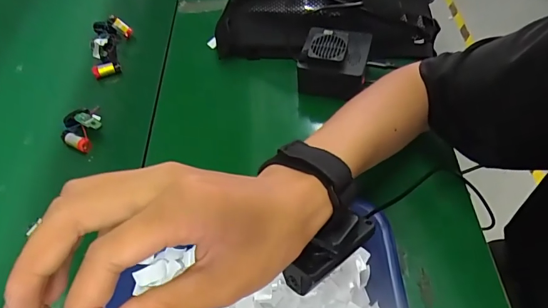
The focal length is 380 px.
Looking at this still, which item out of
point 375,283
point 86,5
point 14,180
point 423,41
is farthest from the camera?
point 86,5

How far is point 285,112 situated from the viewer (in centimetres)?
60.6

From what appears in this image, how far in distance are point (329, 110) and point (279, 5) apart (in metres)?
0.151

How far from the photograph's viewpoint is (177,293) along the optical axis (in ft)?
0.569

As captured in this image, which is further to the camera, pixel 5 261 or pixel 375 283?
pixel 5 261

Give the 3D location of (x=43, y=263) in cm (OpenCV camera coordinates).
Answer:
(-9.5, 4.5, 15.7)

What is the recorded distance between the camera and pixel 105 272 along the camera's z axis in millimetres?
155

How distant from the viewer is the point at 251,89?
578 millimetres

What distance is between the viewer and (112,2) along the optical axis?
60.51 inches

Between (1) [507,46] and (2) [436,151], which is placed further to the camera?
(2) [436,151]

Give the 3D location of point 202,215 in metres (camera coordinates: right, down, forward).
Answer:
(-0.030, 0.026, 0.162)

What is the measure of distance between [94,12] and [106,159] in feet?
4.628

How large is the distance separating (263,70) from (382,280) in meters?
0.335

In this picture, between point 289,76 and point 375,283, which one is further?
point 289,76

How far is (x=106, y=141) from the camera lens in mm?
500

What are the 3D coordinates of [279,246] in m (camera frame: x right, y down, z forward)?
(0.003, 0.048, 0.196)

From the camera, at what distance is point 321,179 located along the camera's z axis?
0.760 feet

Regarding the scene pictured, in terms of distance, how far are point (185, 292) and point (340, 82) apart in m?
0.330

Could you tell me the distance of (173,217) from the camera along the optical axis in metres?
0.158

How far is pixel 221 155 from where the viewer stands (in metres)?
0.664

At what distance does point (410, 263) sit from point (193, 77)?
0.396m

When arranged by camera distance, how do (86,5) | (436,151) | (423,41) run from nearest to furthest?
(436,151), (423,41), (86,5)

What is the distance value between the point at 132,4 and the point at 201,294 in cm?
158.1
